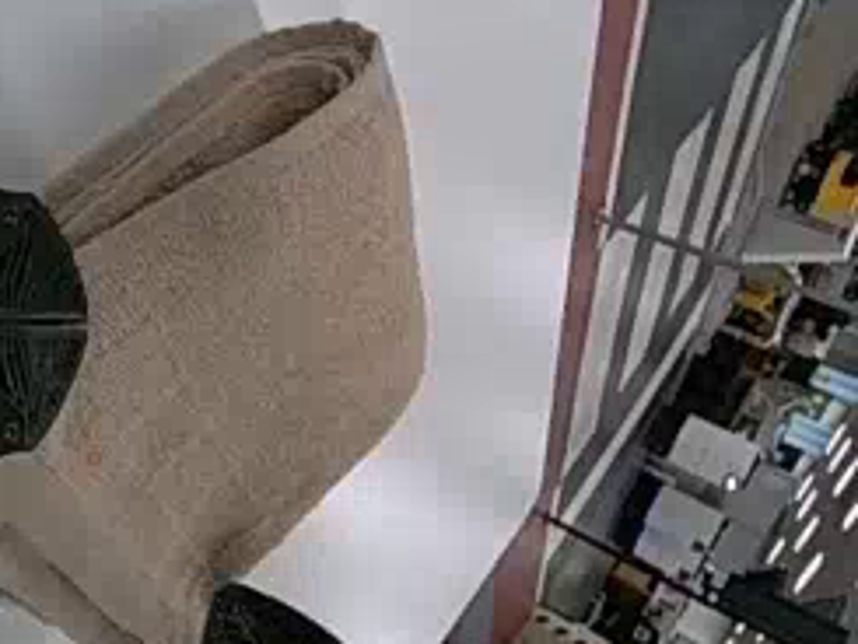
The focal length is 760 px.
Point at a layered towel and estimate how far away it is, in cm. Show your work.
Pixel: (232, 211)
Opposite edges: (24, 608), (382, 56)
Size in the image = √((382 − 24)² + (608 − 56)²) = 658 px
True size ≈ 21.1 cm
Depth = focal length × true size ÷ size in the image = 760 × 21.1 ÷ 658 = 24.4 cm
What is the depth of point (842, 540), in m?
8.309
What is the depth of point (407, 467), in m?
0.543
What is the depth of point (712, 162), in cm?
495.0
